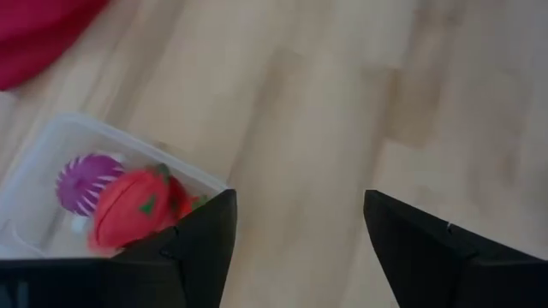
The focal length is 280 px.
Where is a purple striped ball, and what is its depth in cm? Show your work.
Location: (92, 170)
Endpoints: (65, 208), (104, 155)
Size in pixels = sqrt((104 - 65)^2 + (208 - 155)^2) = 66 px
Physical size: about 5.3 cm
Depth = focal length * physical size / size in pixels = 280 * 5.3 / 66 = 22.5 cm
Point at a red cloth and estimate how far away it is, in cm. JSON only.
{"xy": [43, 24], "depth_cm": 25.8}
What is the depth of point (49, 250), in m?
0.26
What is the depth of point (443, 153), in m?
0.29
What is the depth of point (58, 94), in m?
0.28
